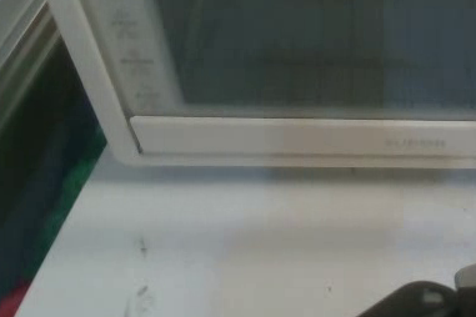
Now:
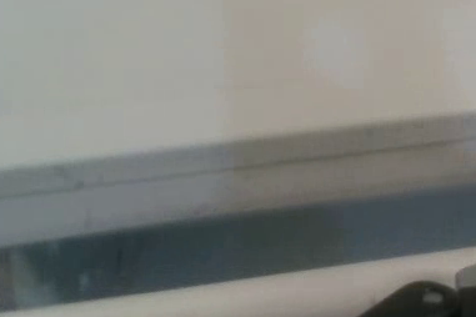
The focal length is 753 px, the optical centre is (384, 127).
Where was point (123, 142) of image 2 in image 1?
out of view
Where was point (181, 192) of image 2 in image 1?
out of view
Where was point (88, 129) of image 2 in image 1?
out of view
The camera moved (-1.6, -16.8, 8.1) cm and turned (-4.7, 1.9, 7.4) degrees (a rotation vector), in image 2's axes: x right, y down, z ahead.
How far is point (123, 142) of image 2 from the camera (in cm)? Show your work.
In image 1: out of view, so can't triangulate
Depth by eye ≈ 24.7 cm
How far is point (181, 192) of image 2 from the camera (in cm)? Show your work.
In image 1: out of view, so can't triangulate
Depth by eye ≈ 25.9 cm
